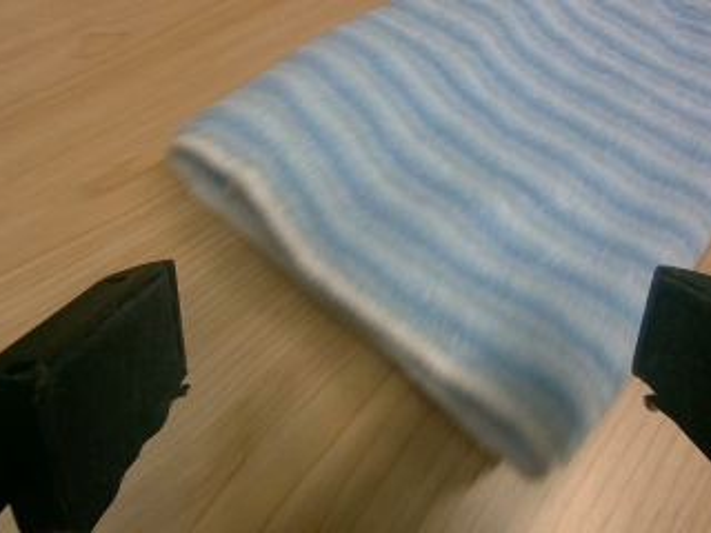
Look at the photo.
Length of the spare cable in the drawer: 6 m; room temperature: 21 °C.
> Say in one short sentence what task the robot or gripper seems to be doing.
It seems to be reaching down to grasp or fold a piece of fabric.
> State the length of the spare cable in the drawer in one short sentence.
The spare cable in the drawer is 6 m long.
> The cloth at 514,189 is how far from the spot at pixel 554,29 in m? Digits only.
0.095
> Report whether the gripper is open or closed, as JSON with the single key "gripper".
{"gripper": "open"}
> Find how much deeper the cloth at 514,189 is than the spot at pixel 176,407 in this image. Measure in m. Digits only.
0.040
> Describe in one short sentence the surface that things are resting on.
The surface is light brown with a wood grain.
